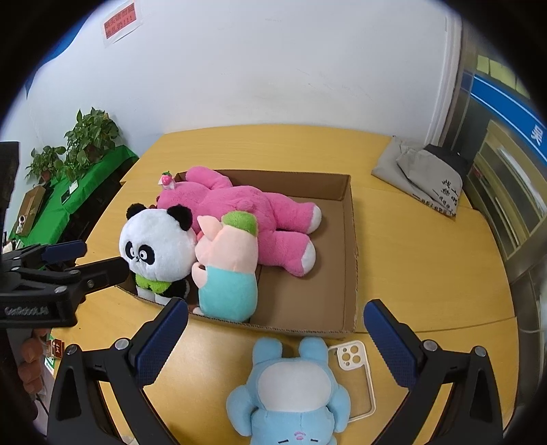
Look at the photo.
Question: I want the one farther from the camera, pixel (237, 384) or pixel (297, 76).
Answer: pixel (297, 76)

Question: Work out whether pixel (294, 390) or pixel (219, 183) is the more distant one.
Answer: pixel (219, 183)

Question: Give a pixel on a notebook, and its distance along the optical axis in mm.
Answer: I can't spot any notebook.

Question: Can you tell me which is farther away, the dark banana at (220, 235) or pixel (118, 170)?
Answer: I don't see a dark banana.

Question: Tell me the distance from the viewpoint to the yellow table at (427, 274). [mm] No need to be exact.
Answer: ~380 millimeters

